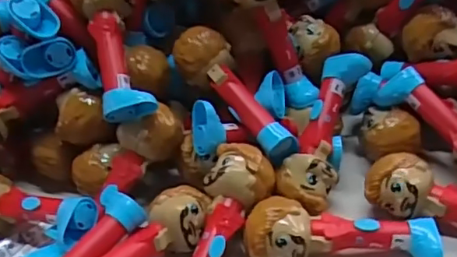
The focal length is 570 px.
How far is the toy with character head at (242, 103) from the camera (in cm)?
42.5
